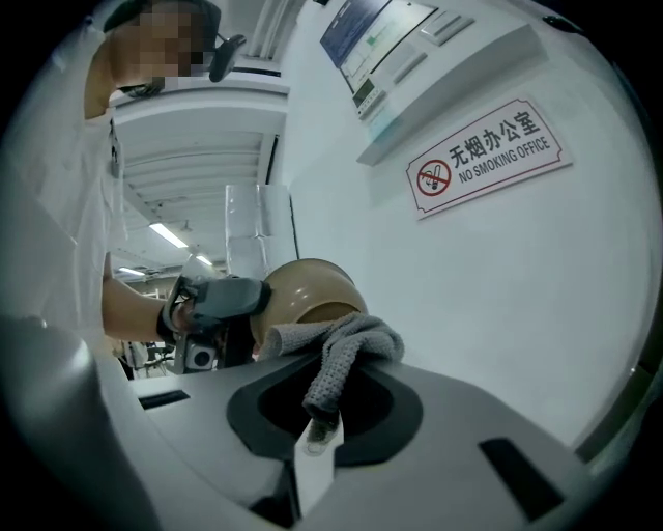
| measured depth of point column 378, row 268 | 37cm |
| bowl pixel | column 310, row 291 |
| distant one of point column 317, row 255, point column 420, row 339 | Point column 317, row 255 |
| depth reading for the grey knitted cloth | 8cm |
